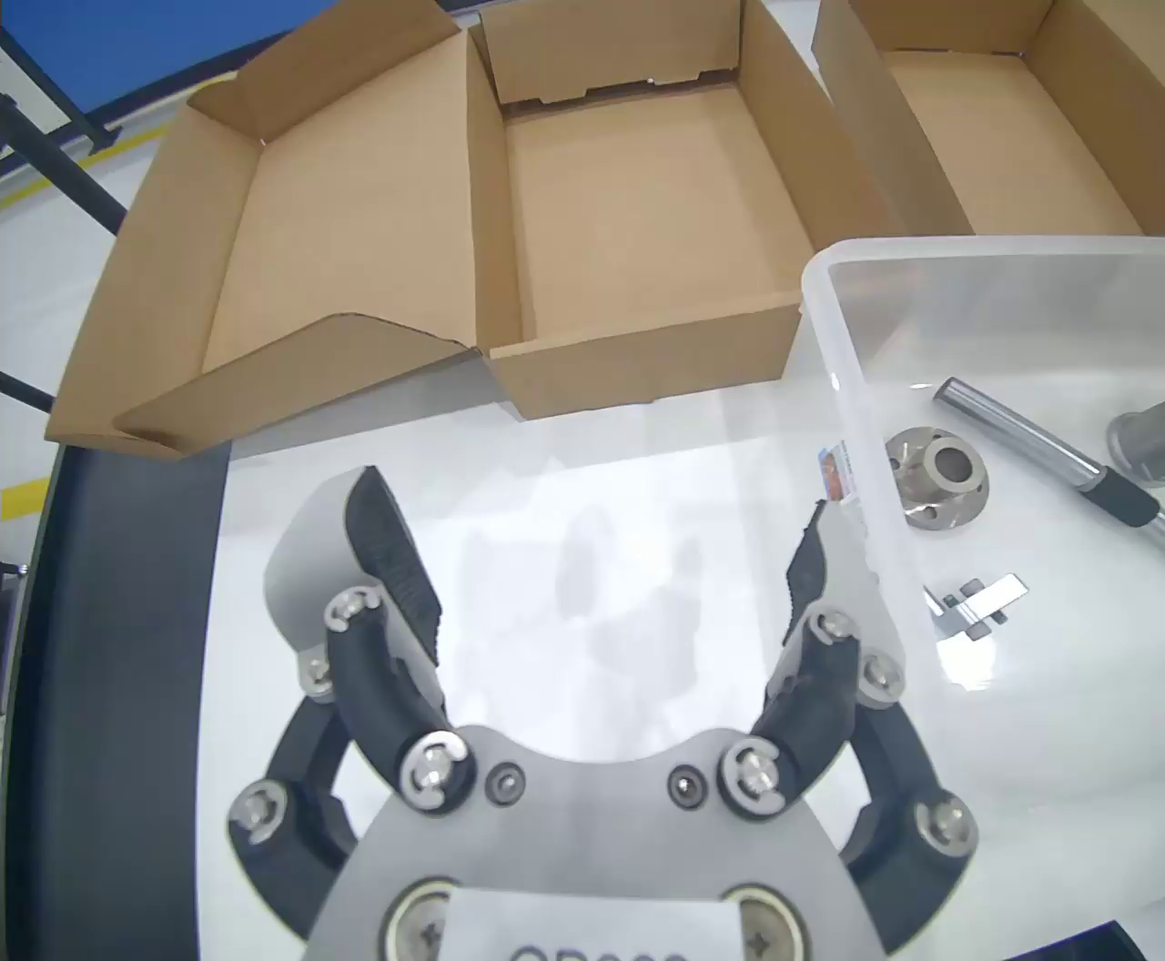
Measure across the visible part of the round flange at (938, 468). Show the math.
Physical size ≈ 5.4 cm
Edges: (926, 427), (956, 527)
Apparent size = √((956 − 926)² + (527 − 427)²) = 104 px
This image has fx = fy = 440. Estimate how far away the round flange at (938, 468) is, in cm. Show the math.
Depth = focal length × physical size / apparent size = 440 × 5.4 / 104 = 22.8 cm
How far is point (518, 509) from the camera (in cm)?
24.3
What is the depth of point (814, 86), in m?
0.250
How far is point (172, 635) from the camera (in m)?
0.248
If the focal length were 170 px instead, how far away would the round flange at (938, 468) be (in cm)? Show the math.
Depth = focal length × physical size / apparent size = 170 × 5.4 / 104 = 8.8 cm
